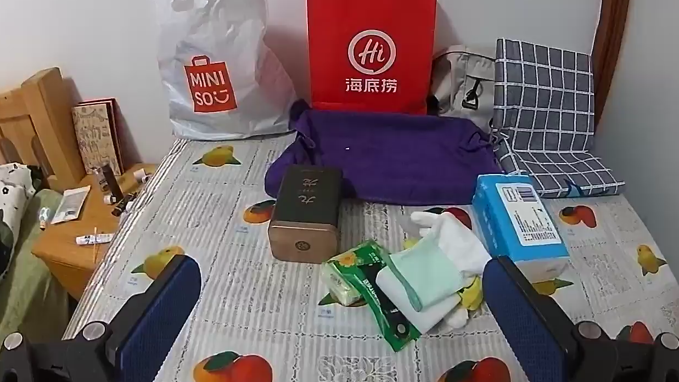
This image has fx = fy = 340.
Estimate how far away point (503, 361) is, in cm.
28.6
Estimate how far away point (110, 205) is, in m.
0.696
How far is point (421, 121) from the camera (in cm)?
64.1
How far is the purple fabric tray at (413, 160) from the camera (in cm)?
56.3
